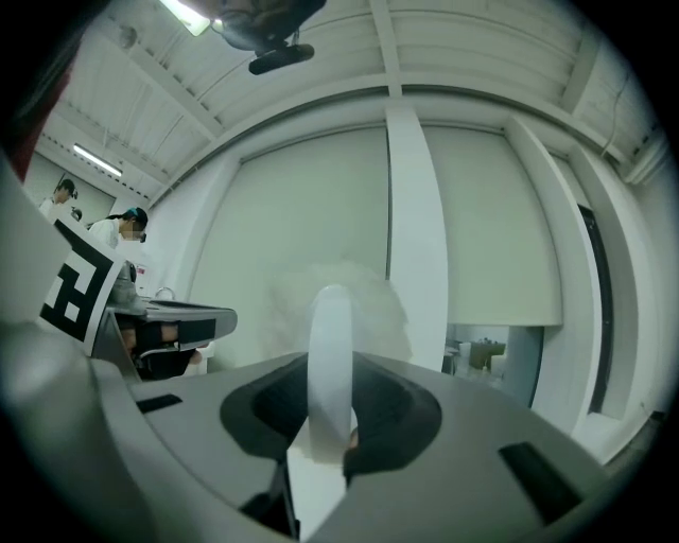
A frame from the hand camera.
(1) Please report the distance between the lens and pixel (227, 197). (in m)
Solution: 1.25 metres.
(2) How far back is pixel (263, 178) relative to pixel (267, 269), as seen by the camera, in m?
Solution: 0.27 metres.
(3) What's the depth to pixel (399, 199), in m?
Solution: 0.62 metres.
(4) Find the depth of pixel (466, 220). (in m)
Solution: 0.66 metres.
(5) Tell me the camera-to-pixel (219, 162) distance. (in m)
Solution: 1.24 metres.
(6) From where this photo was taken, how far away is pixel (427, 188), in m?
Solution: 0.59 metres.
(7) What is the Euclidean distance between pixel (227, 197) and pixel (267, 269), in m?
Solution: 0.98 metres.
